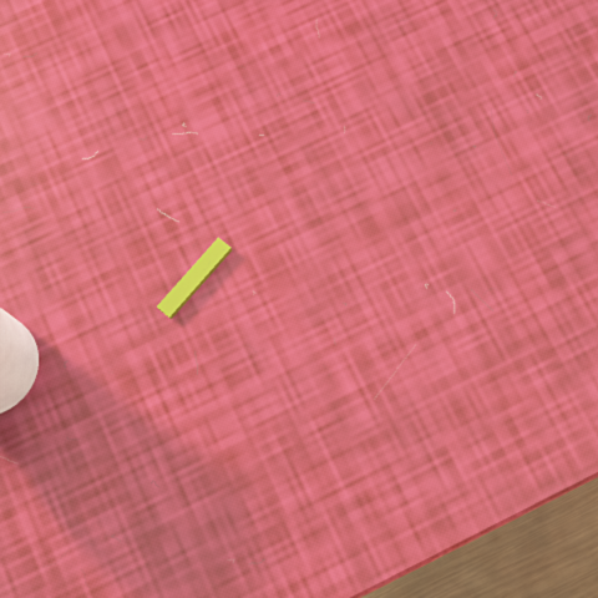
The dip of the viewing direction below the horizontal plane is 73 degrees.
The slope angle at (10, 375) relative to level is 90 degrees.
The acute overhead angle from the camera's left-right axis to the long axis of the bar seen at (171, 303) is 50 degrees.
